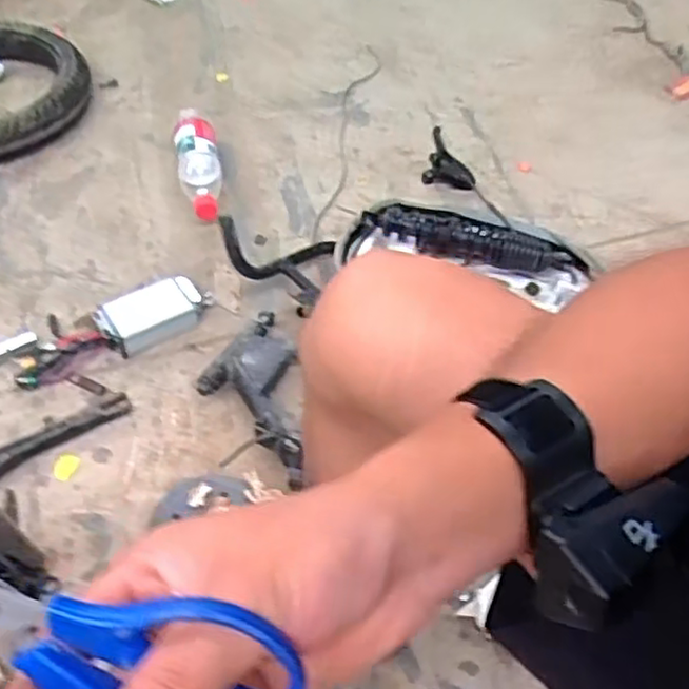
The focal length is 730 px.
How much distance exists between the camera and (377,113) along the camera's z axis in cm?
119.1

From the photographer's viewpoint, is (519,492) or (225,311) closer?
(519,492)

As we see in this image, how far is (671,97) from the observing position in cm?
125.1

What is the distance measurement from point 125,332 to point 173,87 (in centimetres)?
50.4

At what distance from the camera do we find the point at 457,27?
4.488 feet

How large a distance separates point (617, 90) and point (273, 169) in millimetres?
677

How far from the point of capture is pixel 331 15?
53.72 inches

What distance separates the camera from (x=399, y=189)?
1.095 meters

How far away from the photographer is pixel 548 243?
997mm

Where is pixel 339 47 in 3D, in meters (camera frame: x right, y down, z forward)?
(-0.008, -0.517, 1.268)

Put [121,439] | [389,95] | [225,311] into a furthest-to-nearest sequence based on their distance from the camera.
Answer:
[389,95], [225,311], [121,439]

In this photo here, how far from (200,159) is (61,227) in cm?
21.9

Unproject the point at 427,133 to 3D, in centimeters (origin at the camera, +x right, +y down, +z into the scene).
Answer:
(13.6, -34.7, 119.3)

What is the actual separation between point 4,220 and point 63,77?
268 millimetres

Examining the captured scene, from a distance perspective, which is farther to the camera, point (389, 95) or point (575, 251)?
point (389, 95)

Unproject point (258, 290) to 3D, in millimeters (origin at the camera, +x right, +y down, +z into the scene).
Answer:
(-116, -75, 1001)

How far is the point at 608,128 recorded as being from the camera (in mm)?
1233

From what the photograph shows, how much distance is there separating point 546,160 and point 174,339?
2.179ft

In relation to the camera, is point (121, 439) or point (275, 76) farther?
point (275, 76)

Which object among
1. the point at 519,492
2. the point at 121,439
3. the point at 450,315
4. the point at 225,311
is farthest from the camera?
the point at 225,311

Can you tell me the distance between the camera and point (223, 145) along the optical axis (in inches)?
45.07

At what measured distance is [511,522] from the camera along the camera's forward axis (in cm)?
27.5

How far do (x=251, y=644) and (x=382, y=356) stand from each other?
0.185 m
